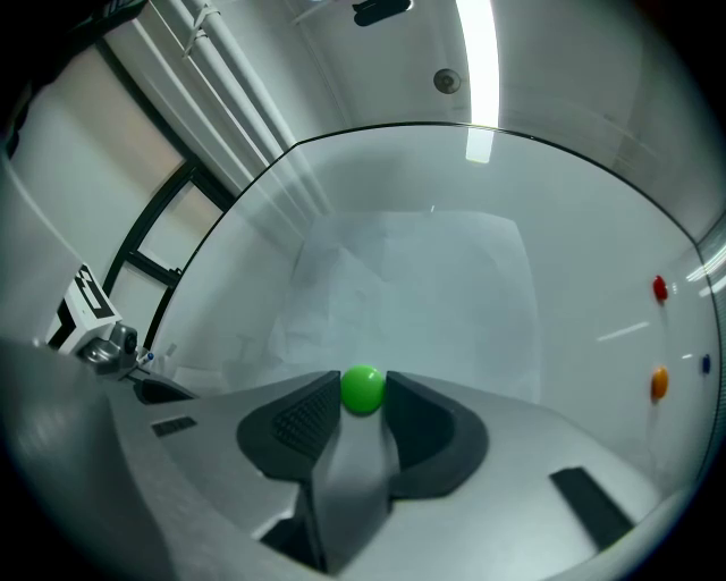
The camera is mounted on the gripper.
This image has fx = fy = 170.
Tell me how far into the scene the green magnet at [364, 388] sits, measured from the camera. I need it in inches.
4.1
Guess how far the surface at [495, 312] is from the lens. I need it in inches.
3.9
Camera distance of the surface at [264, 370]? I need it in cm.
13.1
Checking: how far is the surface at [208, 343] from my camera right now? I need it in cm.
17.0
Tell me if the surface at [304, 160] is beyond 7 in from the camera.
Yes
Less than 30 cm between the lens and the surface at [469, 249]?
Yes
